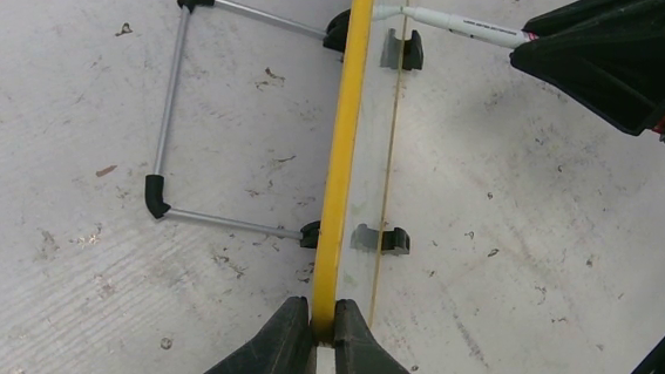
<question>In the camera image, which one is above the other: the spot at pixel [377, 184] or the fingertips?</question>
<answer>The spot at pixel [377, 184]</answer>
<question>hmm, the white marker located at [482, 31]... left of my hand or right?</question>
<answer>Right</answer>
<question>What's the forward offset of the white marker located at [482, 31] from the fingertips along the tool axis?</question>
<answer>7.8 inches</answer>
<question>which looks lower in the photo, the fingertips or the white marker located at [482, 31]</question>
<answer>The fingertips</answer>
